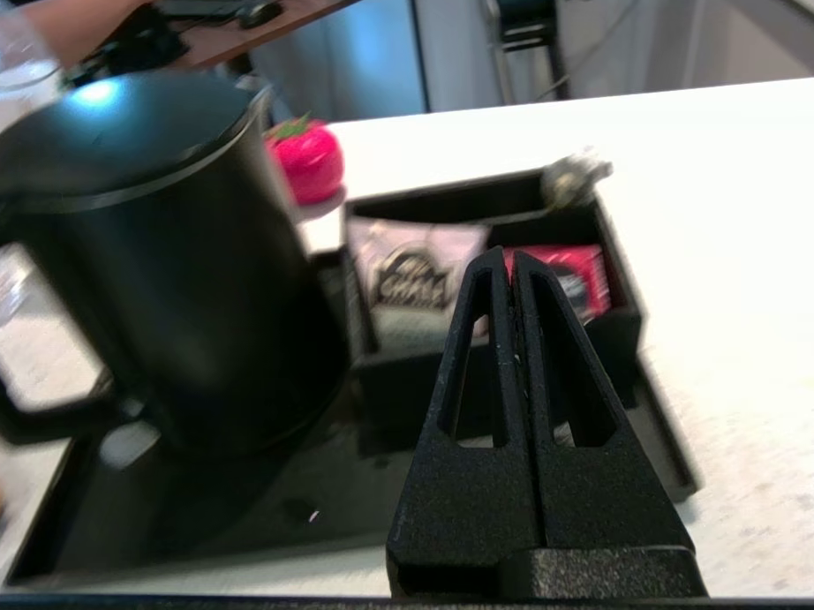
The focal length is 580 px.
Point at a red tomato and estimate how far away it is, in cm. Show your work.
Pixel: (303, 145)
Edges: (287, 122), (332, 196)
Apparent span = sqrt((332 - 287)^2 + (196 - 122)^2) = 87 px
Physical span ≈ 7.8 cm
Depth = focal length * physical span / apparent span = 580 * 7.8 / 87 = 52.0 cm
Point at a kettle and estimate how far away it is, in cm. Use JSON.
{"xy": [126, 183], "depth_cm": 23.5}
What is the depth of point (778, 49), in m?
0.96
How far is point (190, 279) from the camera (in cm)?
27.1
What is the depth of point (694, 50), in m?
1.32
